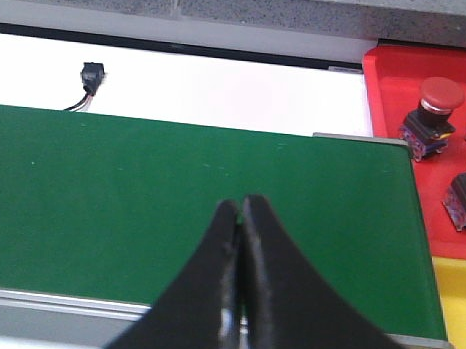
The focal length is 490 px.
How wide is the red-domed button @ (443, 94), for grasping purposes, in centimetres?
About 3.5 centimetres.
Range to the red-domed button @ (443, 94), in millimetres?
About 425 millimetres.
